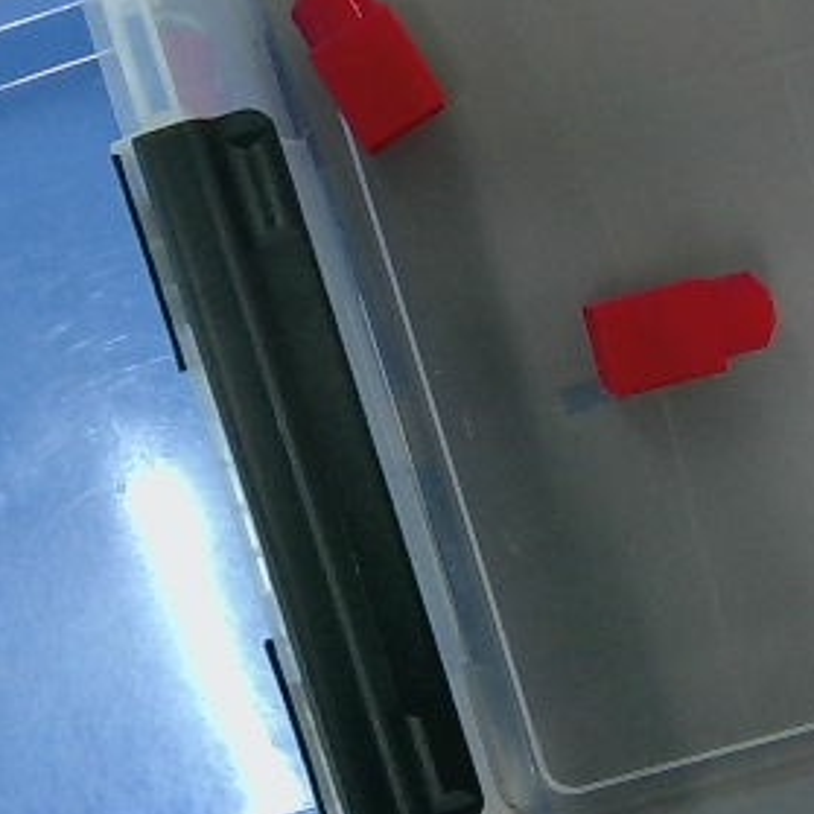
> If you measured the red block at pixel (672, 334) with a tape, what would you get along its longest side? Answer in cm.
6.2cm
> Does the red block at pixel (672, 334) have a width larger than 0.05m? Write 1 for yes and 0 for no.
0
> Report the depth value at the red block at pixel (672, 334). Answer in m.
0.440m
